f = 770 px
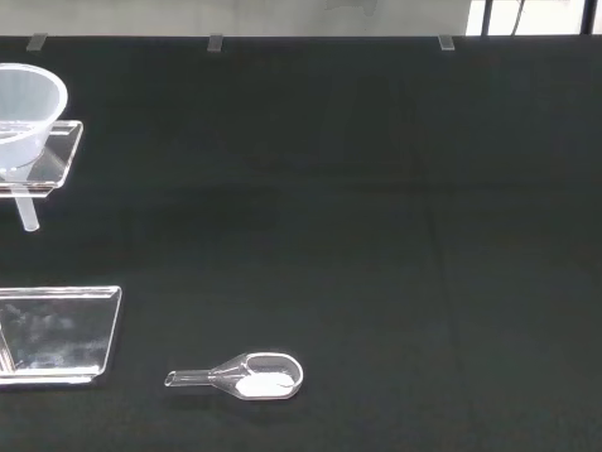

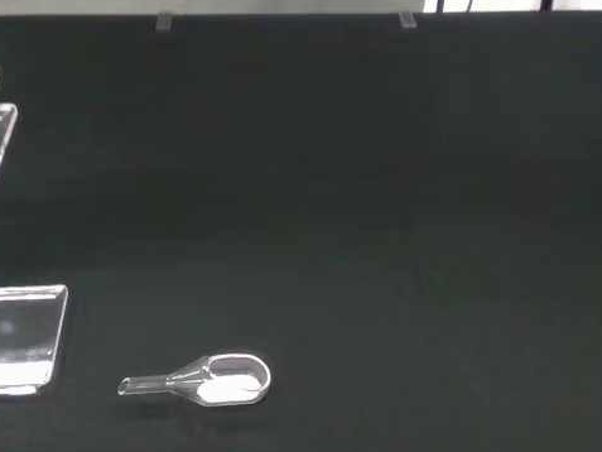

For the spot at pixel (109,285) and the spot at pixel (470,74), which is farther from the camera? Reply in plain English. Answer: My answer is the spot at pixel (470,74).
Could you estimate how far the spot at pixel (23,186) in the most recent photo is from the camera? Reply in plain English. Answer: 720 mm or so.
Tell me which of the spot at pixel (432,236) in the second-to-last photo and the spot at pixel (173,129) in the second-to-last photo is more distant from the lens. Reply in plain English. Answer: That's the spot at pixel (173,129) in the second-to-last photo.
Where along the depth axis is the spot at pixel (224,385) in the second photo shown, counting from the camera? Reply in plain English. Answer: 557 mm, roughly.
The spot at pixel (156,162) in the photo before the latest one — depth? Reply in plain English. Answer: Close to 828 mm.
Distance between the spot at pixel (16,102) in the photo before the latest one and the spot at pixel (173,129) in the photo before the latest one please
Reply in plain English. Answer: roughly 347 mm
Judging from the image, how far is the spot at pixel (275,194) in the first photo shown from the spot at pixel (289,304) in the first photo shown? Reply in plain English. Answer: 156 mm
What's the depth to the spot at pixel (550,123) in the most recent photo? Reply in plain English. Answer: 836 mm.
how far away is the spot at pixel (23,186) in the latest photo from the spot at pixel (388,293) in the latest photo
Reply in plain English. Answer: About 351 mm apart.
